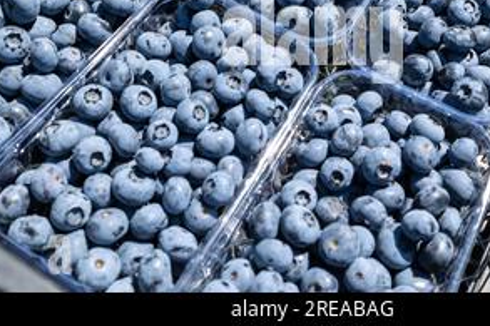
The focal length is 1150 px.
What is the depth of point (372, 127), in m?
0.488
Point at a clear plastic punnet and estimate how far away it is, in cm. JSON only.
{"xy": [66, 111], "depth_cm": 48.8}
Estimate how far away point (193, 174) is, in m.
0.468
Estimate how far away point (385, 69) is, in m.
0.512
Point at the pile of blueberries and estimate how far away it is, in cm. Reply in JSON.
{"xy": [153, 149], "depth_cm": 46.7}
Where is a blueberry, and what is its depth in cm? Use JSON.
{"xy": [97, 268], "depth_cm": 43.8}
